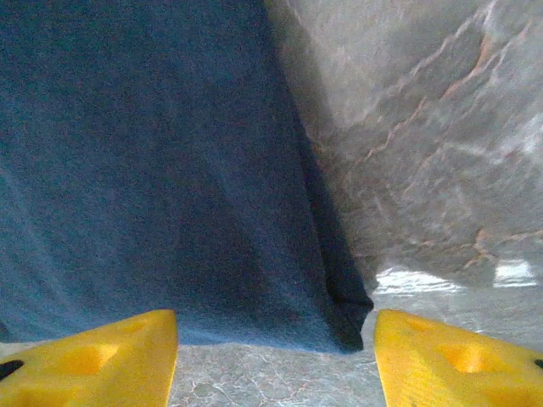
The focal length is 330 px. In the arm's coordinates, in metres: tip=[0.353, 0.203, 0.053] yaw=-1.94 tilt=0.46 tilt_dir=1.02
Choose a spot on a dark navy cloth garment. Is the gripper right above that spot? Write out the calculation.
Dark navy cloth garment: pixel (161, 182)
Spot straight below the gripper: (297, 294)
Offset right in the picture ≈ -0.051 m
Offset up in the picture ≈ 0.031 m
Picture right, in the arm's axes = (cos(yaw), sin(yaw)) = (cos(-1.94), sin(-1.94)) = (-0.361, -0.933)
Picture up, in the arm's axes = (-sin(yaw), cos(yaw)) = (0.933, -0.361)
Move = offset right · picture right + offset up · picture up = -0.051 · (-0.361, -0.933) + 0.031 · (0.933, -0.361) = (0.047, 0.036) m
New position = tip + move = (0.353, 0.203) + (0.047, 0.036) = (0.400, 0.239) m
Length of the move = √(0.047² + 0.036²) = 0.059 m
Lined up (within 0.02 m)? 0.059 ≥ 0.02, so no
